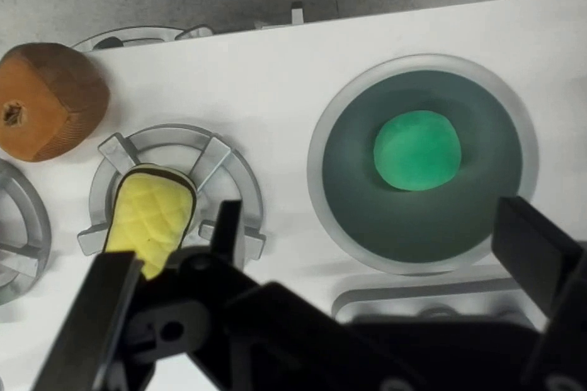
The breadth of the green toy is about 0.065 m.
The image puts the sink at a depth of 0.360 m.
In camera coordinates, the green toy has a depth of 0.347 m.
